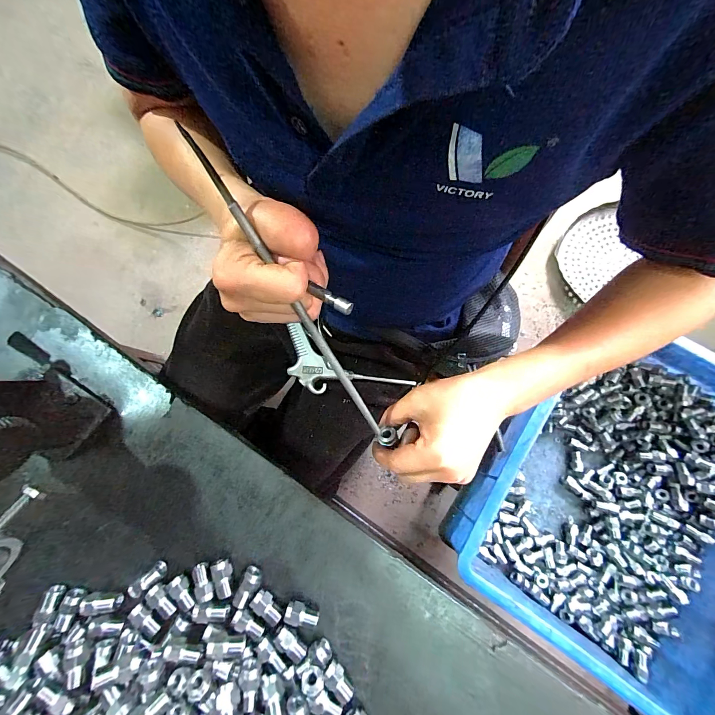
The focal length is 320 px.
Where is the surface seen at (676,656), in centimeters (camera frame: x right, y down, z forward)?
(38.1, 35.7, 38.6)

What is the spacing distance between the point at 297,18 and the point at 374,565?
38.0 centimetres

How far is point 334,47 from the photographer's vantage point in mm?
152

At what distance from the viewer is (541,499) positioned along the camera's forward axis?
19.64 inches

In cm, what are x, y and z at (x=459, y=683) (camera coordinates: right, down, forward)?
(8.7, 27.8, 27.6)

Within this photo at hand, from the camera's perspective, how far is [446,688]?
276 mm

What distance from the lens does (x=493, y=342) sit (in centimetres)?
43.4

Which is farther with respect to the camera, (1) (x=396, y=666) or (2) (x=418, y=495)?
(2) (x=418, y=495)

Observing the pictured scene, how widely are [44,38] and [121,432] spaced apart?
1.861 meters

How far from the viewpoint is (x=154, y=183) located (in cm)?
107.3

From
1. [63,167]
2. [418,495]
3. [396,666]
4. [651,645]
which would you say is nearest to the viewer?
[396,666]

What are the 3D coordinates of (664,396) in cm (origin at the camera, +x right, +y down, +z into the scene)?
(43.9, 5.5, 46.2)

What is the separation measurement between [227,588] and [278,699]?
3.47 inches

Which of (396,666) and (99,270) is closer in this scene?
(396,666)

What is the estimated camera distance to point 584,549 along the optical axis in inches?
18.74

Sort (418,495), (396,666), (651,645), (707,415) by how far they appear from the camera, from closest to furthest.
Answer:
1. (396,666)
2. (651,645)
3. (707,415)
4. (418,495)

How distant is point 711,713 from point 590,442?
29.0cm

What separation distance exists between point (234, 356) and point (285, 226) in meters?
0.252

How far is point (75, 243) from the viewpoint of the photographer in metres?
1.006

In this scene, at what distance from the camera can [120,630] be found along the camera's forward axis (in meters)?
0.280

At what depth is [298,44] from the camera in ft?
0.512

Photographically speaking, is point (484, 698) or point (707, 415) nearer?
point (484, 698)

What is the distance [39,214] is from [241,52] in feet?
4.329
